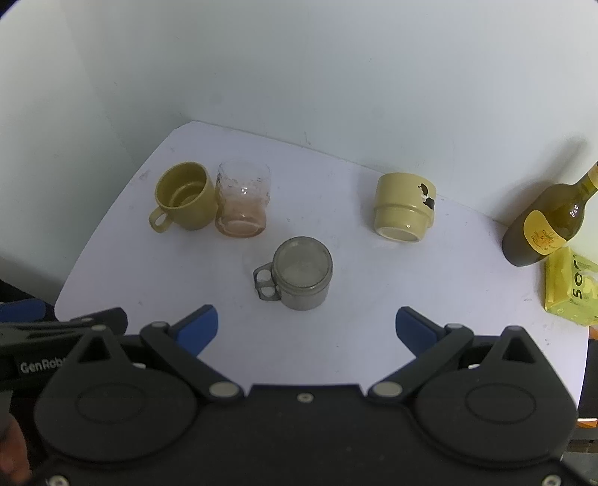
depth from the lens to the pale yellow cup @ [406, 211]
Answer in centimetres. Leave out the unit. 32.7
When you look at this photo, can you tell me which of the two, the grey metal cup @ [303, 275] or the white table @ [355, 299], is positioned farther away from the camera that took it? white table
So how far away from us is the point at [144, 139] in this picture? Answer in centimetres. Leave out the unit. 62.6
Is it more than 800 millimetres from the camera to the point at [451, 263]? No.
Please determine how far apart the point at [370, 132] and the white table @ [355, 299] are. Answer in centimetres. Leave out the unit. 24.0
